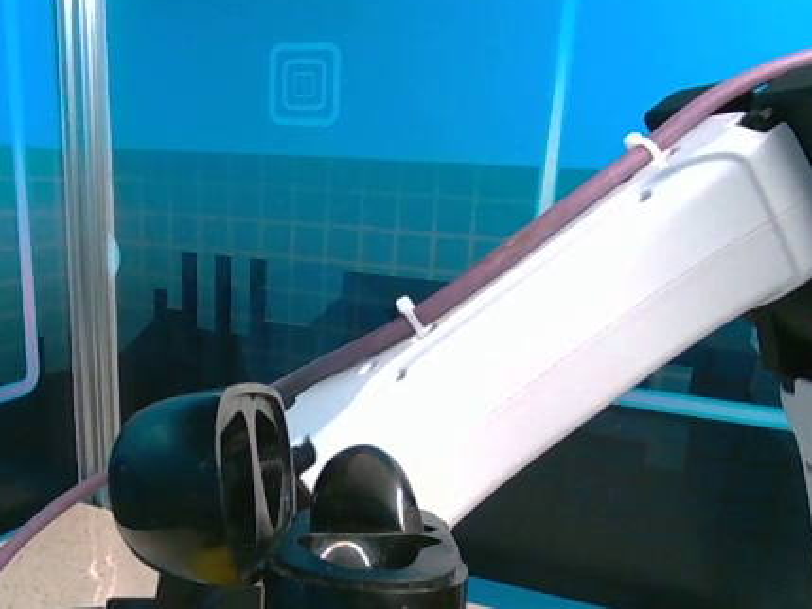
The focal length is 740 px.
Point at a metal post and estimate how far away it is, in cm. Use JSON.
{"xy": [89, 237], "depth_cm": 82.9}
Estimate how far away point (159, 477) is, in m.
0.07
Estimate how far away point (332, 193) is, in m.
0.73
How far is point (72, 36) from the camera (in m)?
0.77
